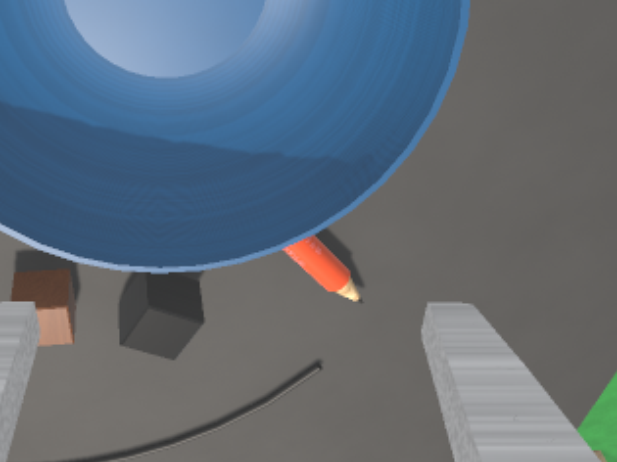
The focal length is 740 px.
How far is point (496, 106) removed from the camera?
13.98 inches

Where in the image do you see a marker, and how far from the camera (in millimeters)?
(324, 267), 379 millimeters

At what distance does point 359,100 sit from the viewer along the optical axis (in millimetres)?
300

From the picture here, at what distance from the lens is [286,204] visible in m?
0.310

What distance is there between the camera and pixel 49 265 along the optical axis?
362 millimetres

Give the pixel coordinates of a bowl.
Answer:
(159,49)

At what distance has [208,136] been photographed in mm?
317

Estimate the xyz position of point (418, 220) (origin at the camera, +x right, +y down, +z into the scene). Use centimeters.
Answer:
(5.7, -0.6, 39.3)

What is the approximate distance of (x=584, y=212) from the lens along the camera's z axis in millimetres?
414

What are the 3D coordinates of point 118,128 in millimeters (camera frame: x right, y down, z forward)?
(-80, -44, 306)

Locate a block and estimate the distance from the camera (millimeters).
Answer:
(49, 302), 346 millimeters

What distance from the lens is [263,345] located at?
1.427ft

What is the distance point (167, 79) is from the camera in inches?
12.00

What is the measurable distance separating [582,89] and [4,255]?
28.8 cm

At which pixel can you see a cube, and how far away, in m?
(161,314), 0.355 m
